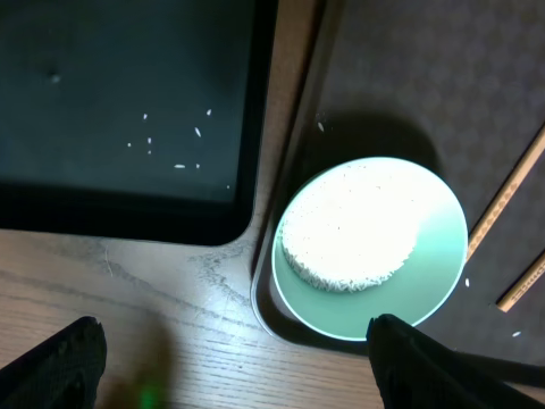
left or right: the pale-green bowl seen at [410, 295] position relative to gripper in the image? right
Is the black tray seen at [17, 85] within 0.32m of the gripper's fingertips in a straight line? yes
The direction from the black tray seen at [17, 85] to the pale-green bowl seen at [410, 295] in the image: down or up? down
